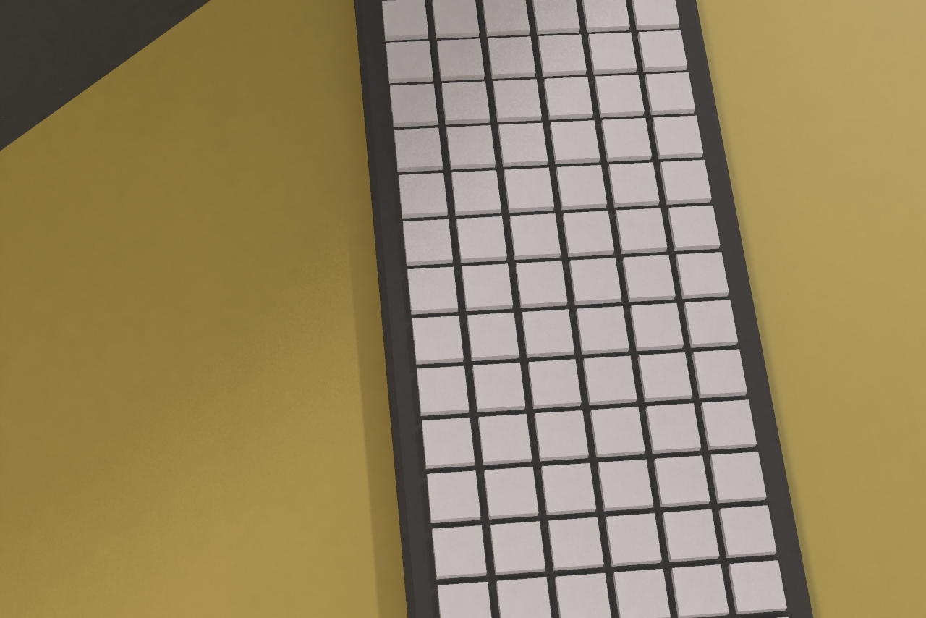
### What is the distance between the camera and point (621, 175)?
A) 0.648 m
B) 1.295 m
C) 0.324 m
A)

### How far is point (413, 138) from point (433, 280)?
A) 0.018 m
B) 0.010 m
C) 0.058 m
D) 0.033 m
C)

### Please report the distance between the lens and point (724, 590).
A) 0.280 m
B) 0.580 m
B)

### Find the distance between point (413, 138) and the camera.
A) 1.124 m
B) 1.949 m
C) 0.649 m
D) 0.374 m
C)

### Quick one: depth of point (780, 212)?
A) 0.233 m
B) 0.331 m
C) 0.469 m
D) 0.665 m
D)

